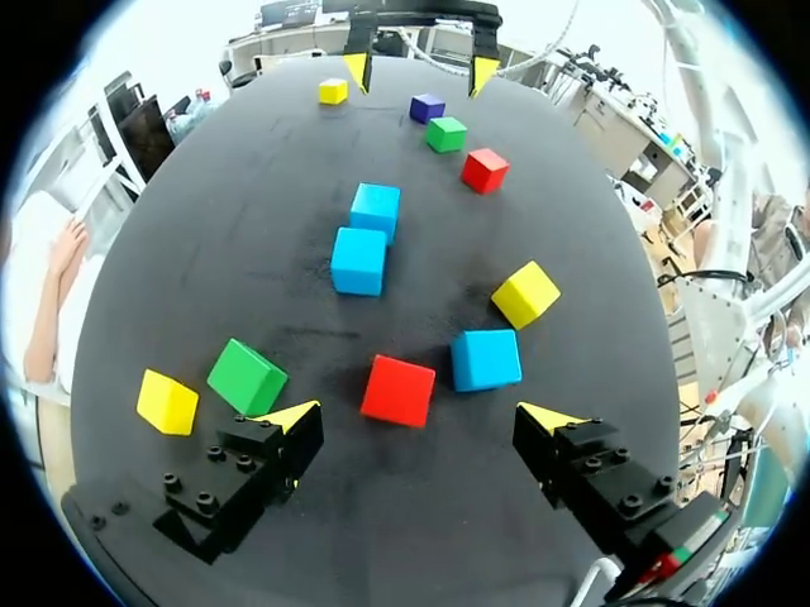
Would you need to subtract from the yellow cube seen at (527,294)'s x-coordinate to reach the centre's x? yes
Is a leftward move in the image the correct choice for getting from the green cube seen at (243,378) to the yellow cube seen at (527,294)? no
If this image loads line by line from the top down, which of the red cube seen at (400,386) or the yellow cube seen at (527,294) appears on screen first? the yellow cube
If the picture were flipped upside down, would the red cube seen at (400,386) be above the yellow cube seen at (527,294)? yes
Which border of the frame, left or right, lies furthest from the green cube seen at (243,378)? right
